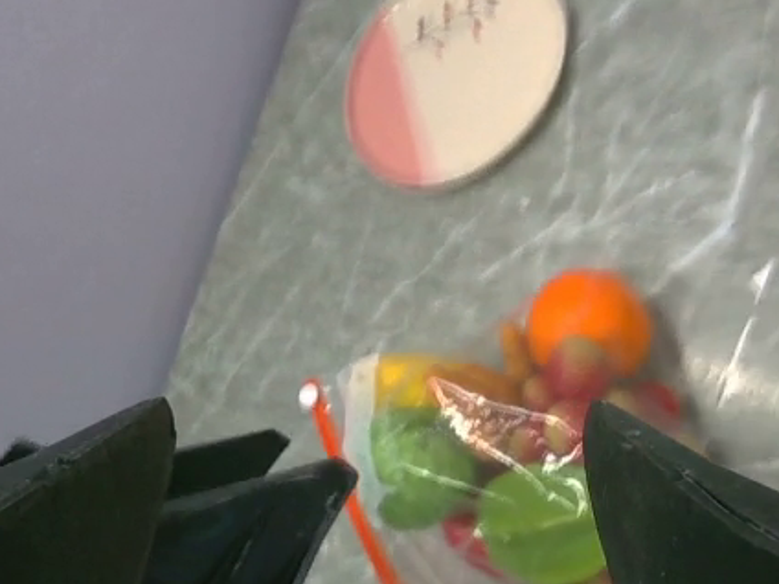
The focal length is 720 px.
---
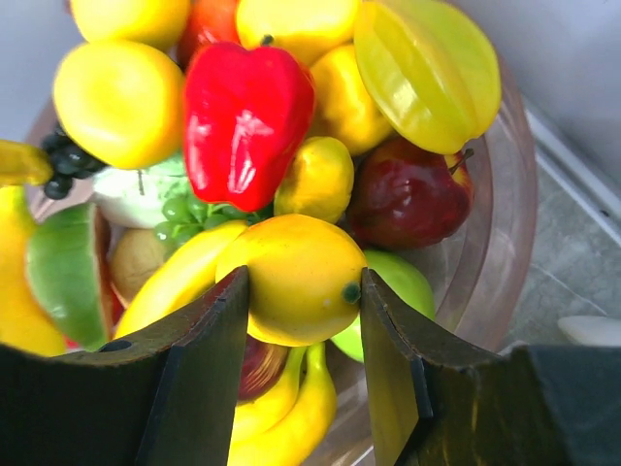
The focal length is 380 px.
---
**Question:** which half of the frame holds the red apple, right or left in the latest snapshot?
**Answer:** right

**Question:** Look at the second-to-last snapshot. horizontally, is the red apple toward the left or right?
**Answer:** right

